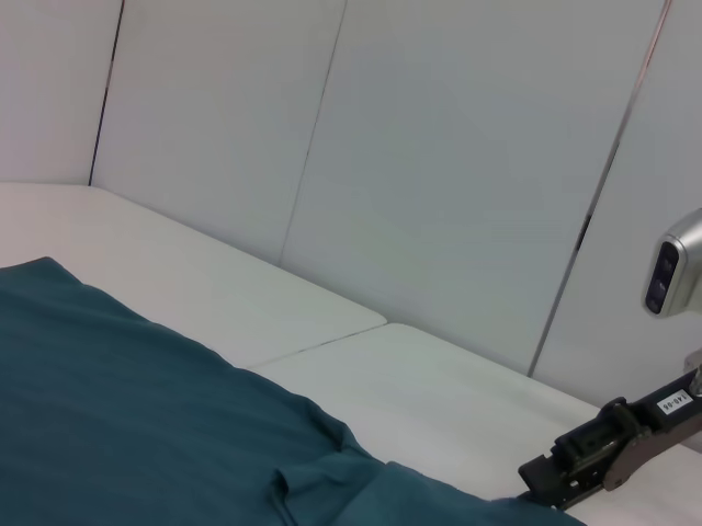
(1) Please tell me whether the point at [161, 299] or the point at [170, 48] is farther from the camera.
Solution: the point at [170, 48]
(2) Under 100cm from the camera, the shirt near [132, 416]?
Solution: yes
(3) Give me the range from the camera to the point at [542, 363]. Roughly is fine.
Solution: 82cm
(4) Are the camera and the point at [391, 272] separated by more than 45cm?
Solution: yes
